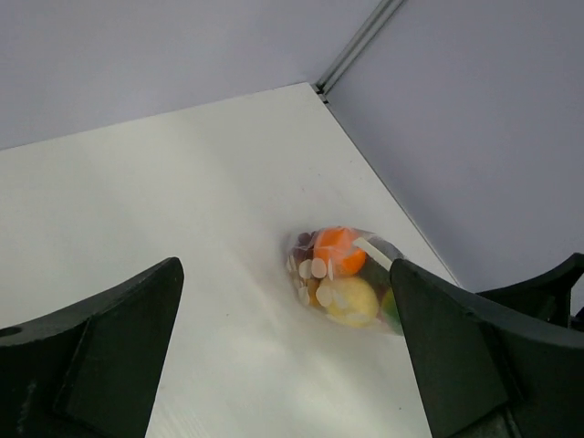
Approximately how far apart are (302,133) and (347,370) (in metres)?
0.458

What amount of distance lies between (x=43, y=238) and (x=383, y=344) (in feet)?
1.719

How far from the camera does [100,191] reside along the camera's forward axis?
18.59 inches

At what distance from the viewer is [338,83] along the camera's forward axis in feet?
2.872

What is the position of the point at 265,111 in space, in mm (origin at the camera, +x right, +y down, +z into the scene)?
(-55, -220, 707)

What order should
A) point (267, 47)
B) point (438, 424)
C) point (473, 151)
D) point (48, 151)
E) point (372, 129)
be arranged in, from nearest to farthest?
1. point (438, 424)
2. point (48, 151)
3. point (267, 47)
4. point (473, 151)
5. point (372, 129)

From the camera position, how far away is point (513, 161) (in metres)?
0.700

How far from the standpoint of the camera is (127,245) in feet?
1.510

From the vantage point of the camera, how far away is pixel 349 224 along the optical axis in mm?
690

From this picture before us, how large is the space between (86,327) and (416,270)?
0.102 meters

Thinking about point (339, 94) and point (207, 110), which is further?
point (339, 94)

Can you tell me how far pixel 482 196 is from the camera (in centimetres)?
76.4

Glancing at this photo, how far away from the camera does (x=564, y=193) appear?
0.665m

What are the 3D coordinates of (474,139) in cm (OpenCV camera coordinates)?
(37.5, -17.2, 72.9)

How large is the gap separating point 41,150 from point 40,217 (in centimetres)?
9.8

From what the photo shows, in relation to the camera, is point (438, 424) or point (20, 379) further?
point (438, 424)

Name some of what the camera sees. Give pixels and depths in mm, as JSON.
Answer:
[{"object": "bag", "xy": [342, 274], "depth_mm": 501}]

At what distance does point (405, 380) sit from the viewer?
597 millimetres
